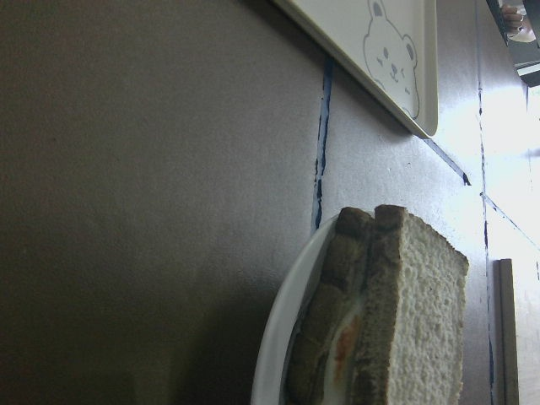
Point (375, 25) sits 33.6 cm from the camera.
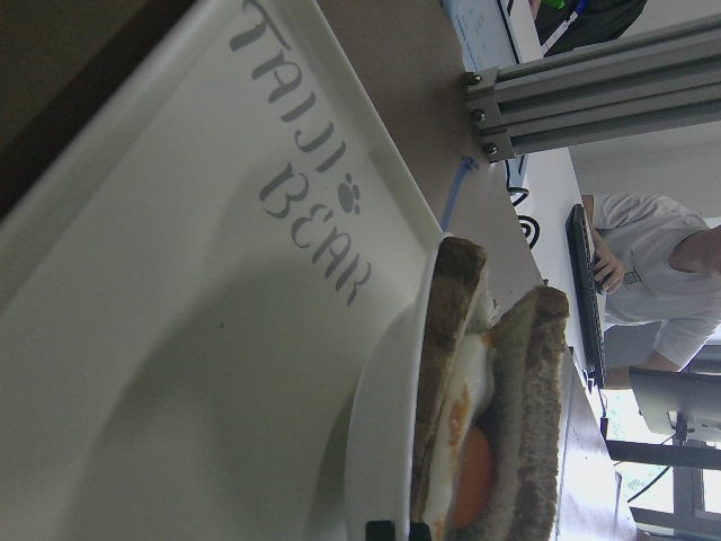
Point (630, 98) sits 35.1 cm from the camera.
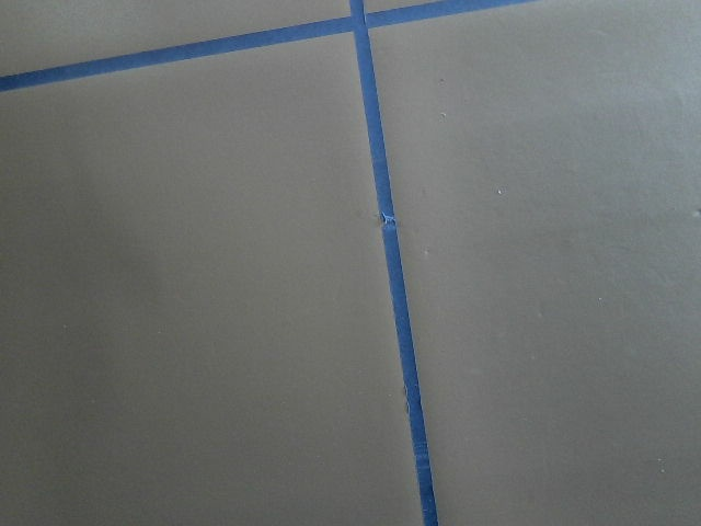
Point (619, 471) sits 34.9 cm from the camera.
